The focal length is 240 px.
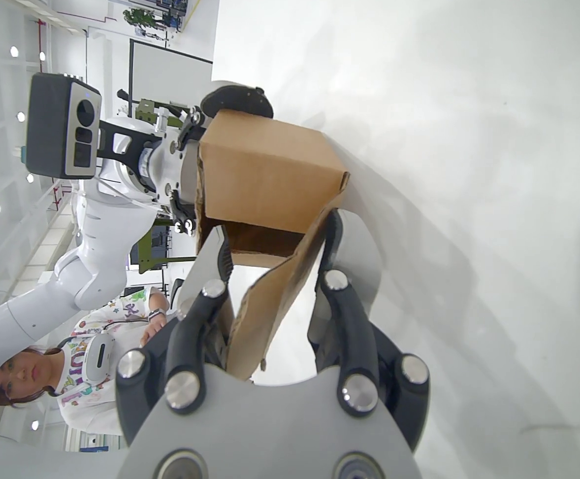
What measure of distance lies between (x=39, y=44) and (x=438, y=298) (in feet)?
27.73

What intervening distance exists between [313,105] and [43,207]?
25.875 feet

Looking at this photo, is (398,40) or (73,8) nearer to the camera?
(398,40)

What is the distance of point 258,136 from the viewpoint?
0.13 m

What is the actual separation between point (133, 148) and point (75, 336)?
0.96 meters

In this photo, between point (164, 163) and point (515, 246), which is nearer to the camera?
point (515, 246)

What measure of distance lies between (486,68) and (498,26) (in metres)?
0.02

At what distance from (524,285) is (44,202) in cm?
807.7

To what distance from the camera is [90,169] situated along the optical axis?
0.15 m

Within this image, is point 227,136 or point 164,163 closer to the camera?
point 227,136

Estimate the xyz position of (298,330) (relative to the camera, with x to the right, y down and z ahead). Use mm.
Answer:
(6, 95, 248)

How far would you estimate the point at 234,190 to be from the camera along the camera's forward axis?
12.2 cm

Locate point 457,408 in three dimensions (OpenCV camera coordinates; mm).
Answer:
(82, 83, 113)

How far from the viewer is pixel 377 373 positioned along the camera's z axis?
2.50 inches

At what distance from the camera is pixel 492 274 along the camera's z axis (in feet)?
0.32

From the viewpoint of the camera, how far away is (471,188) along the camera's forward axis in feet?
0.34

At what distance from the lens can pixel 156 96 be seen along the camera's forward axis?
1.29 metres

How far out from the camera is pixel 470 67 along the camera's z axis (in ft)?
0.31

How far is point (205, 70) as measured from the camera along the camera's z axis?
1.28 meters

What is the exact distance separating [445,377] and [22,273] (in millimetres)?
7401

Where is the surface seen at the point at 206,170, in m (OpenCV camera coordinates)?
(-0.044, -0.036, 0.117)

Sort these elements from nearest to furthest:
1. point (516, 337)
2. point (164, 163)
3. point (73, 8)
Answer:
point (516, 337)
point (164, 163)
point (73, 8)

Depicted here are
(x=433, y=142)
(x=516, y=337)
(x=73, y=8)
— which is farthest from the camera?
(x=73, y=8)
